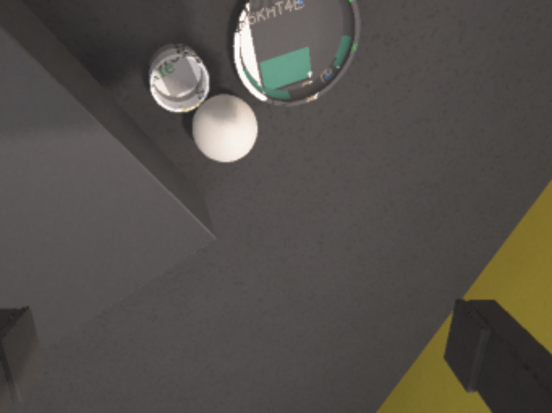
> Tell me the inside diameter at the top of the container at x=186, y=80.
About 3.0 cm.
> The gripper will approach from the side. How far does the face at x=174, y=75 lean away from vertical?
About 90 deg.
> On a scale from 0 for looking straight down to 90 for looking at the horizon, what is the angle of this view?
About 43 deg.
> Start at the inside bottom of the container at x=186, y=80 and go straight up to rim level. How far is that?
About 1.6 cm.
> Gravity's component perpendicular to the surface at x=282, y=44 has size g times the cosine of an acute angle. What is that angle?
About 0 deg.
